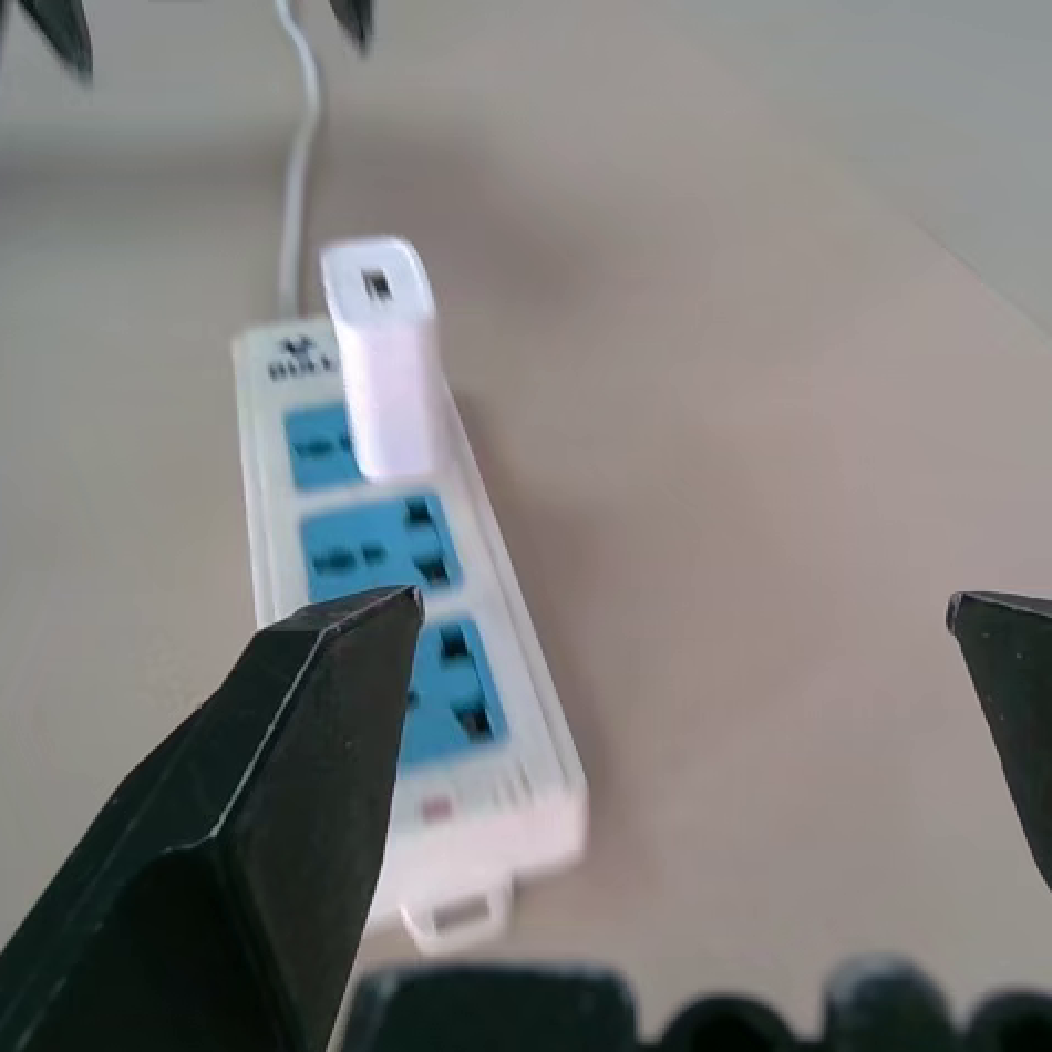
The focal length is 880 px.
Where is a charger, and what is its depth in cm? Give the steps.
Position in the image: (386, 353)
Edges: (368, 238), (414, 478)
Span in the image = √((414 − 368)² + (478 − 238)²) = 244 px
True span ≈ 5.8 cm
Distance = focal length × true span / span in the image = 880 × 5.8 / 244 = 20.9 cm
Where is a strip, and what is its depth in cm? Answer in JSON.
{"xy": [490, 802], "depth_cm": 16.7}
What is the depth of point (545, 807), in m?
0.172
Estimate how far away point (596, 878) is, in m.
0.199
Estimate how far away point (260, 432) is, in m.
0.231
